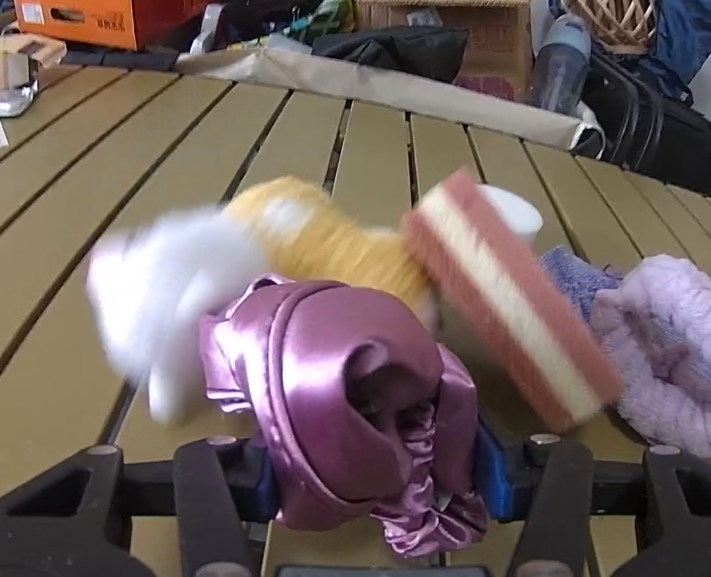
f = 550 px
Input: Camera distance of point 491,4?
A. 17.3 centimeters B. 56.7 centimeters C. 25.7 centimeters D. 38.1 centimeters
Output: B
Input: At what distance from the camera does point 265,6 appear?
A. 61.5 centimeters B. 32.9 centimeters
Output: A
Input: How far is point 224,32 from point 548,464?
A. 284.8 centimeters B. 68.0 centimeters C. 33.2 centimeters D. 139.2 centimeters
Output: B
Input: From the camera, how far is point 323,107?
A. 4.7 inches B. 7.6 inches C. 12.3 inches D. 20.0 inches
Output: D
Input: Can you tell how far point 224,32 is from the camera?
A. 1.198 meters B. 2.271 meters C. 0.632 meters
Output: C
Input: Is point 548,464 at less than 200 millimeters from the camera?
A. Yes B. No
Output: A
